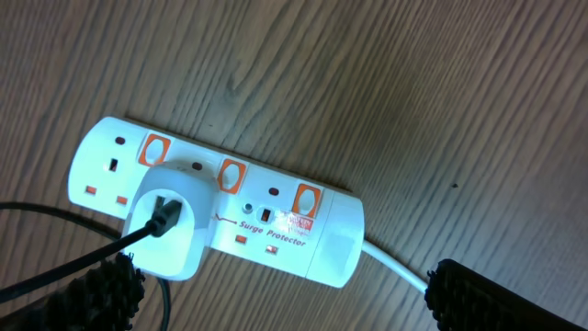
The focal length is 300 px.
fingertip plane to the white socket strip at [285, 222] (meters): 0.096
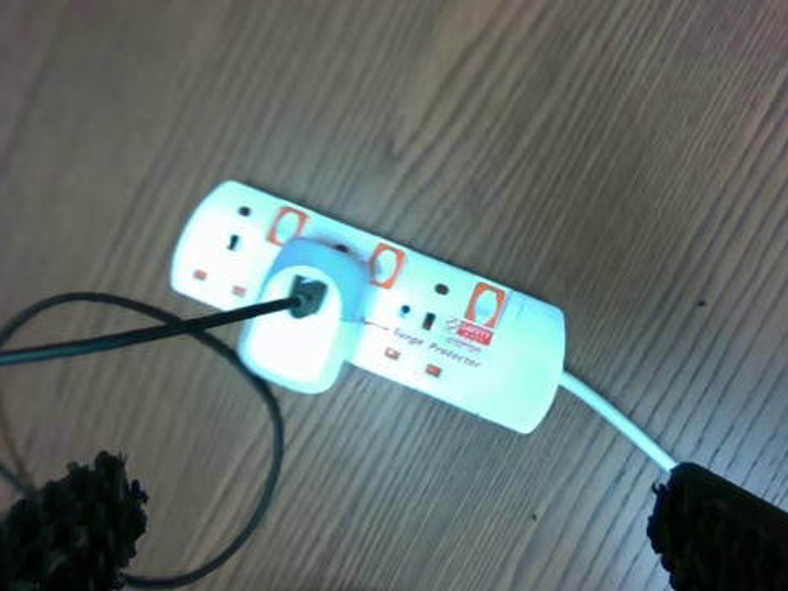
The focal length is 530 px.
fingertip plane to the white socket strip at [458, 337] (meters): 0.160
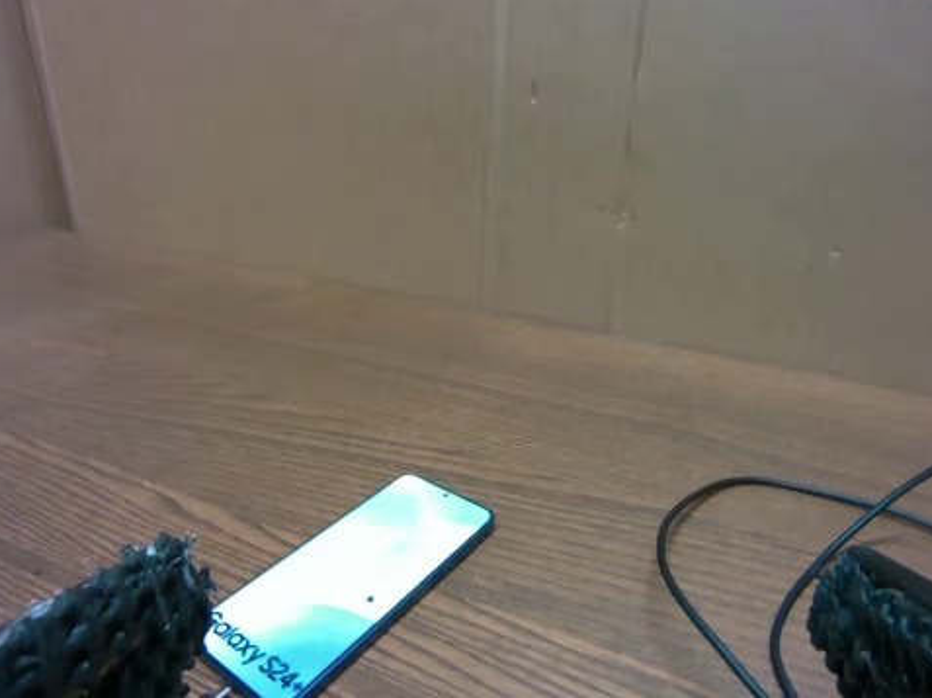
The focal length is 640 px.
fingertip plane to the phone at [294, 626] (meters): 0.146
